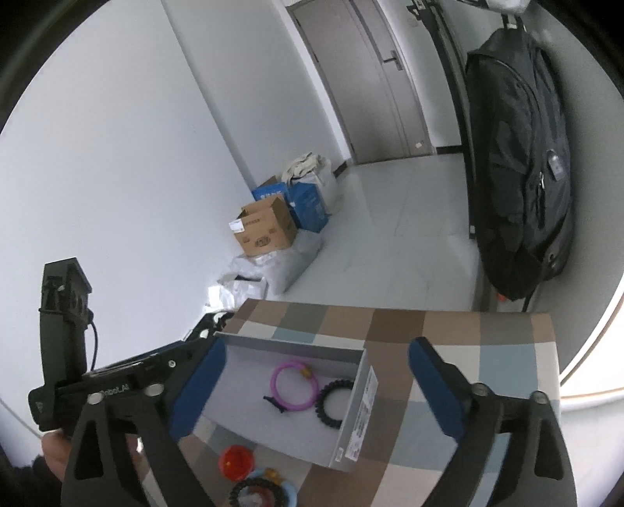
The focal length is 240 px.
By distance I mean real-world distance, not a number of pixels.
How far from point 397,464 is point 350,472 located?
38 mm

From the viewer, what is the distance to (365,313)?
28.4cm

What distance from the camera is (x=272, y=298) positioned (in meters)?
1.083

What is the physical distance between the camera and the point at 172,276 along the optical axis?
3.037ft

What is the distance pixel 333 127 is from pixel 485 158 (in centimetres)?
223.7

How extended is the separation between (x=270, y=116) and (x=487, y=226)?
5.213 ft

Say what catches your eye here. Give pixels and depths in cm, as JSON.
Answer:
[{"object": "cardboard box", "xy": [265, 230], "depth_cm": 109.3}, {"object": "white sticker", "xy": [360, 415], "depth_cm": 16.0}]

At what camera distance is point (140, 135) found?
0.702 meters

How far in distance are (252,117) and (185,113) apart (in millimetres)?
508

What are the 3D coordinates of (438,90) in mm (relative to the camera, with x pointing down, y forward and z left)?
(-1560, 1442, -1028)

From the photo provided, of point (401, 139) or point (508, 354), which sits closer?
point (508, 354)

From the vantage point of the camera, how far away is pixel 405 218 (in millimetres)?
1224

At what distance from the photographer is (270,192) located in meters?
1.248

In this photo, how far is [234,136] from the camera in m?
1.175

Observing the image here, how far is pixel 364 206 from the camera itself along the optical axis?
149.4 centimetres

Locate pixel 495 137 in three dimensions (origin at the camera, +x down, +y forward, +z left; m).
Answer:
(-0.174, 0.213, -0.229)

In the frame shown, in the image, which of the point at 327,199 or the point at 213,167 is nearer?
the point at 213,167

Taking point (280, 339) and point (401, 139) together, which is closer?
point (280, 339)
